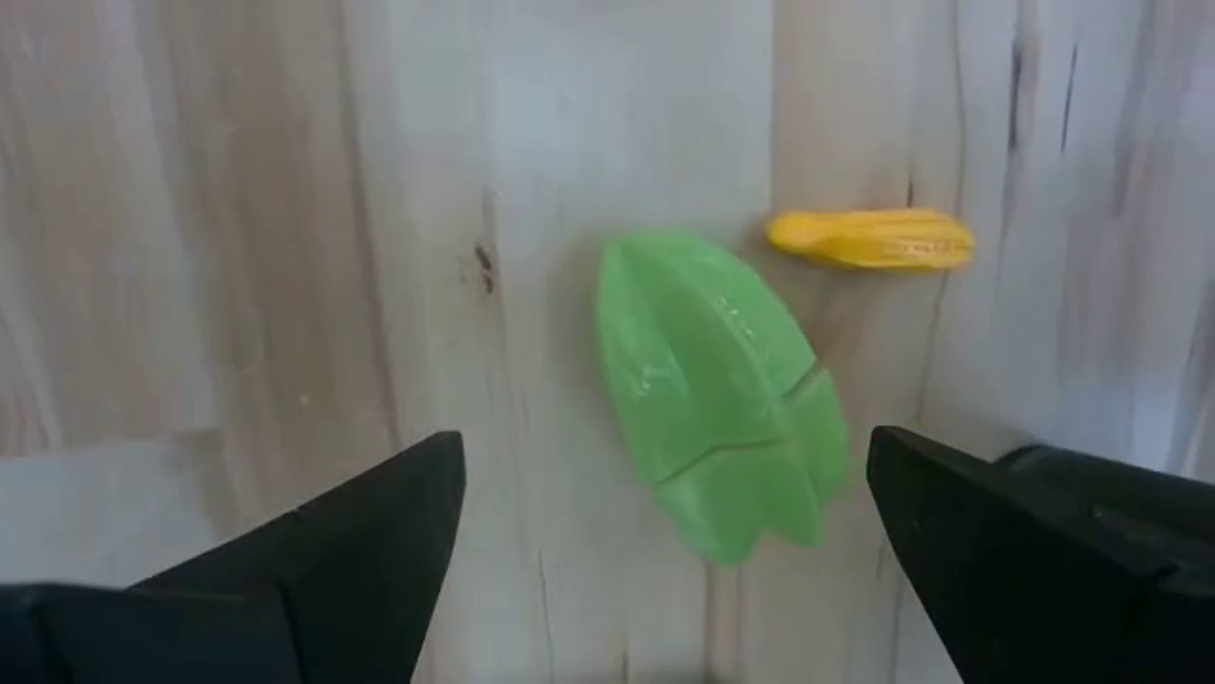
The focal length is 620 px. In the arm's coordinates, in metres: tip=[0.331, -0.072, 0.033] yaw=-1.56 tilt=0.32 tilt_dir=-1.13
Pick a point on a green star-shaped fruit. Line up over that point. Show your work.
Green star-shaped fruit: pixel (722, 388)
Going straight down, the gripper lands at: (633, 415)
Gap right in the picture ≈ 0.019 m
Gap up in the picture ≈ 0.005 m
Picture right, in the arm's axes = (cos(yaw), sin(yaw)) = (cos(-1.56), sin(-1.56)) = (0.011, -1.000)
Picture up, in the arm's axes = (-sin(yaw), cos(yaw)) = (1.000, 0.011)
Move = gap right · picture right + gap up · picture up = 0.019 · (0.011, -1.000) + 0.005 · (1.000, 0.011) = (0.005, -0.019) m
New position = tip + move = (0.331, -0.072) + (0.005, -0.019) = (0.336, -0.091) m
Length of the move = √(0.005² + (-0.019)²) = 0.01965 m
Already lined up (within 0.02 m)? 0.01965 < 0.02, so yes
